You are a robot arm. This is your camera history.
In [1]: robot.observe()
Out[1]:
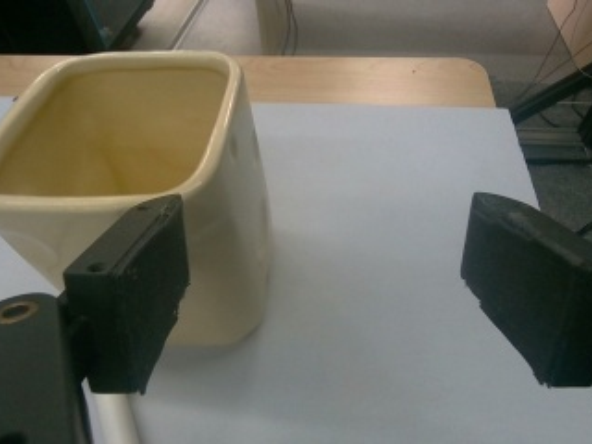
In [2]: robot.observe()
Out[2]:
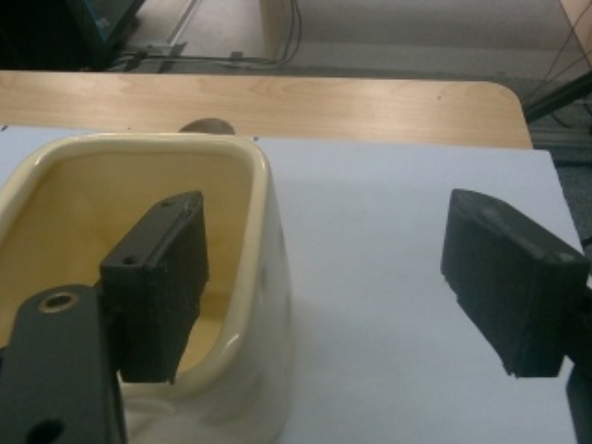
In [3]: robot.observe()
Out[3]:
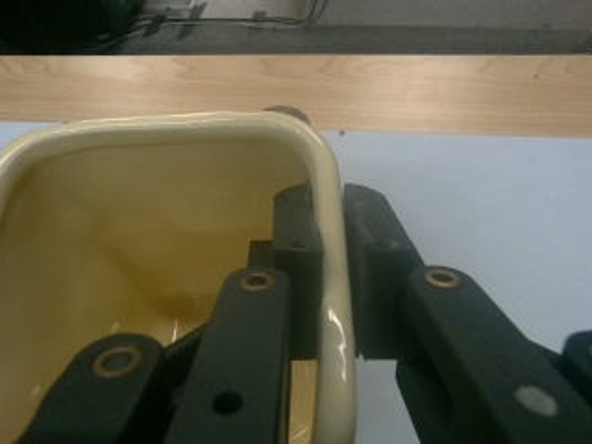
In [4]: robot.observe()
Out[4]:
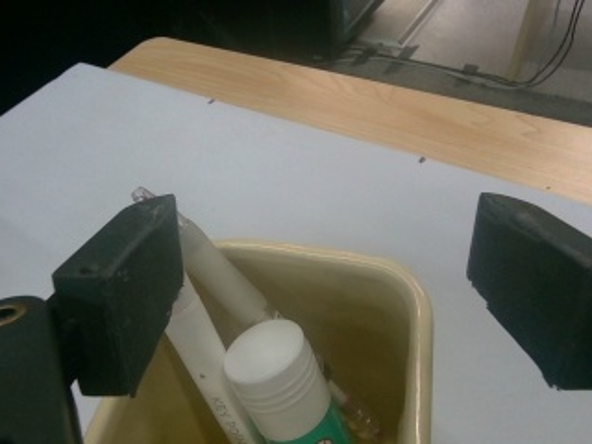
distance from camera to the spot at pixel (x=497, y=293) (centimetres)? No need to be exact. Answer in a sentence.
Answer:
From the lens, the spot at pixel (x=497, y=293) is about 9 cm away.
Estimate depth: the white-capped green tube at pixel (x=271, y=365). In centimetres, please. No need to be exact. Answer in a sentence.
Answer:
By my estimate, the white-capped green tube at pixel (x=271, y=365) is 11 cm from the camera.
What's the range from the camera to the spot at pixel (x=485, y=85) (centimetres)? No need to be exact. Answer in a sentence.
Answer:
The z-distance from the camera to the spot at pixel (x=485, y=85) is 138 cm.
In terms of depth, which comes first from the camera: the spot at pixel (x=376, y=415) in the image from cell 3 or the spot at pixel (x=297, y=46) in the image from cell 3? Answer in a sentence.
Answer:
Of the two, the spot at pixel (x=376, y=415) in the image from cell 3 and the spot at pixel (x=297, y=46) in the image from cell 3, the one nearest the camera is the spot at pixel (x=376, y=415) in the image from cell 3.
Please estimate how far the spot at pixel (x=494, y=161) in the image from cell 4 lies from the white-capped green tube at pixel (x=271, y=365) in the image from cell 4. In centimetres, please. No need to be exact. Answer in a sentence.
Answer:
In the real scene, the spot at pixel (x=494, y=161) in the image from cell 4 and the white-capped green tube at pixel (x=271, y=365) in the image from cell 4 are separated by 26 cm, point to point.
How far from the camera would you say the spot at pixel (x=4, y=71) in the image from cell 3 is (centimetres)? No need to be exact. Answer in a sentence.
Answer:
The camera sees the spot at pixel (x=4, y=71) in the image from cell 3 at a depth of 37 cm.
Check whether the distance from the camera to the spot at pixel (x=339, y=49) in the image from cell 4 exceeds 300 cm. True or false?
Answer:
false
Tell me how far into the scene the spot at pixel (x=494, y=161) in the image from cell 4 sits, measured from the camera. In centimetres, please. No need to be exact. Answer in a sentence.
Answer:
The spot at pixel (x=494, y=161) in the image from cell 4 appears at a camera distance of 30 cm.
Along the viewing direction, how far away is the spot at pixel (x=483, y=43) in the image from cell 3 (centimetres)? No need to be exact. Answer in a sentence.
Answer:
The spot at pixel (x=483, y=43) in the image from cell 3 has a depth from the camera of 130 cm.
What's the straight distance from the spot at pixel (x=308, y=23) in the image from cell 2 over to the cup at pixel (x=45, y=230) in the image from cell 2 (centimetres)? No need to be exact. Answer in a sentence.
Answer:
Measured in 3D, the distance from the spot at pixel (x=308, y=23) in the image from cell 2 to the cup at pixel (x=45, y=230) in the image from cell 2 is 177 cm.
